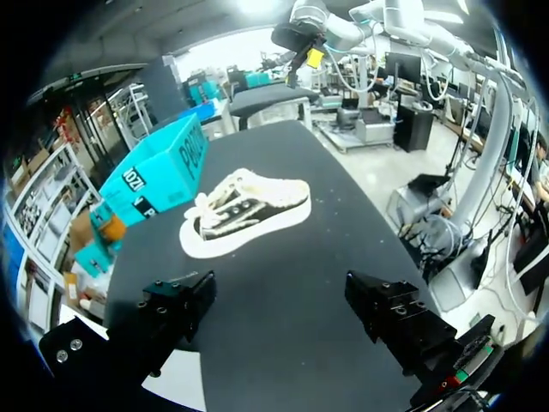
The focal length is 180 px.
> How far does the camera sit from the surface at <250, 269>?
28.7 cm
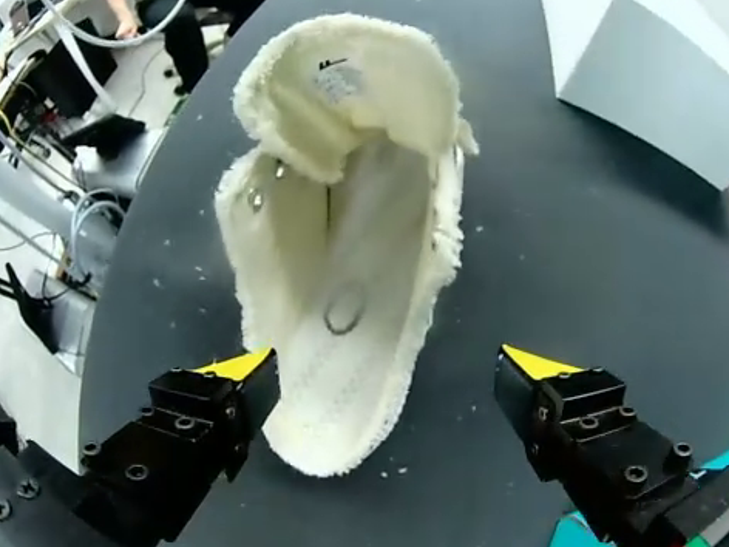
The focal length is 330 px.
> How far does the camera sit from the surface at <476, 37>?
27.1 cm
